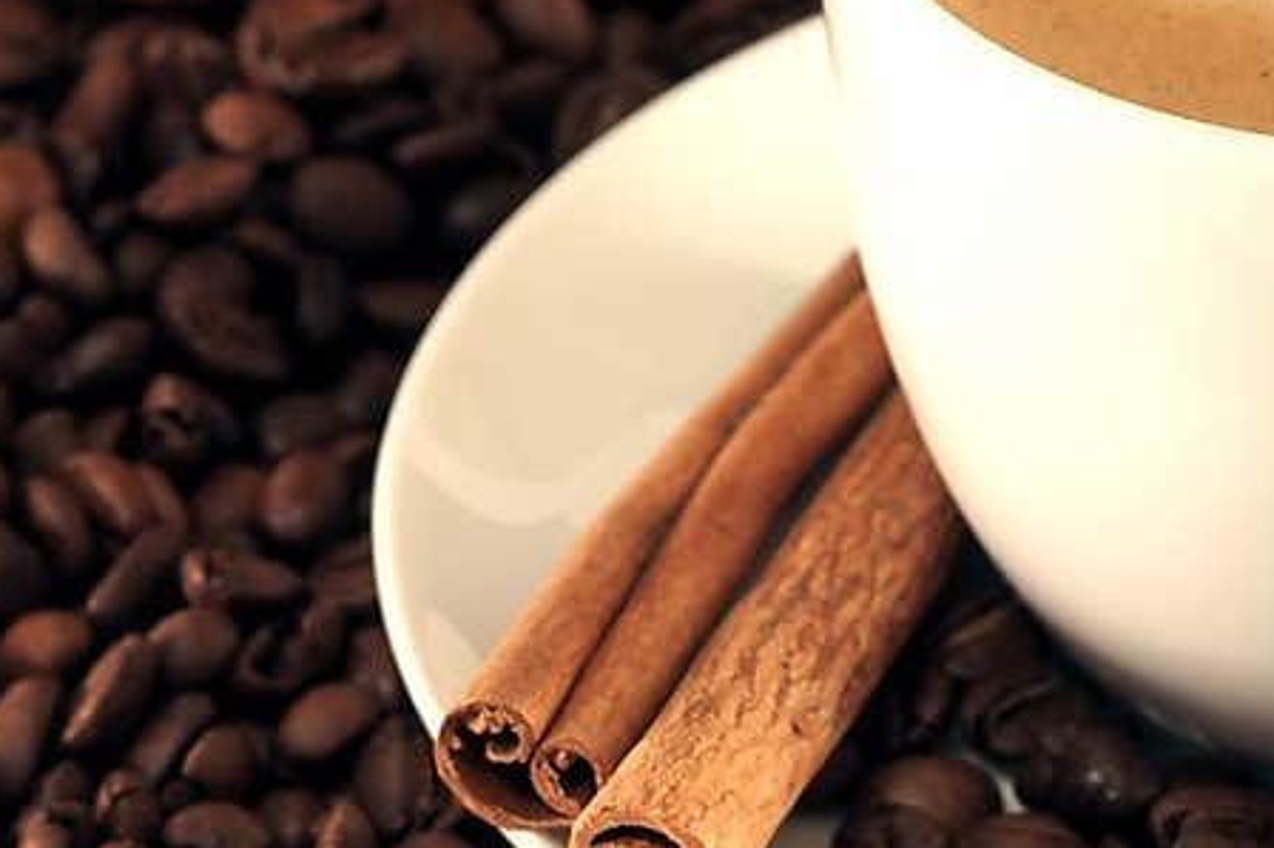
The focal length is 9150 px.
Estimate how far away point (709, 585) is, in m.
0.773
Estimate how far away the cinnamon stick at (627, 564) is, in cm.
76.3
